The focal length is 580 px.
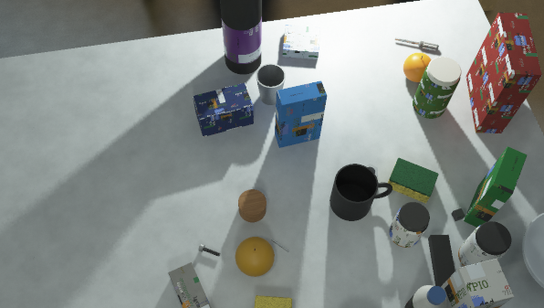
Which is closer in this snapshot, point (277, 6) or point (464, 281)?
point (464, 281)

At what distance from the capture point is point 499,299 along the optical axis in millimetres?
942

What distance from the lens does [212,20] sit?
2662 millimetres

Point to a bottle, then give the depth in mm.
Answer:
[424,307], 1010 mm

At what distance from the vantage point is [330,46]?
4.692 feet

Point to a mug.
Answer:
(355, 189)

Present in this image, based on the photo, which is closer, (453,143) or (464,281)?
(464,281)

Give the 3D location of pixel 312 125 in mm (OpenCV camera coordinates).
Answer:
(87, -60, 1242)

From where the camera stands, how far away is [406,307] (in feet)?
3.564

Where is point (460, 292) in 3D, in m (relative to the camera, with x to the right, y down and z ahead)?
(0.318, 0.234, 0.981)

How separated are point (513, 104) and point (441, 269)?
0.378m

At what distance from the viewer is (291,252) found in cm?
117.1

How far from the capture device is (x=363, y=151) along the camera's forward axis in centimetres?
128.8

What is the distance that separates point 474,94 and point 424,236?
366 millimetres

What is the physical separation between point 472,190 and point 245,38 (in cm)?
58.8

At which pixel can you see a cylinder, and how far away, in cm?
(252, 206), 117.6 cm

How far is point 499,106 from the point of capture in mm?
1222

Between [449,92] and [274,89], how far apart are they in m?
0.375

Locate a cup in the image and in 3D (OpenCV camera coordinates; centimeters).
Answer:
[269, 79], at (-0.5, -17.1, 133.4)

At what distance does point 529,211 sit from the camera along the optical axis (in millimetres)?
1224
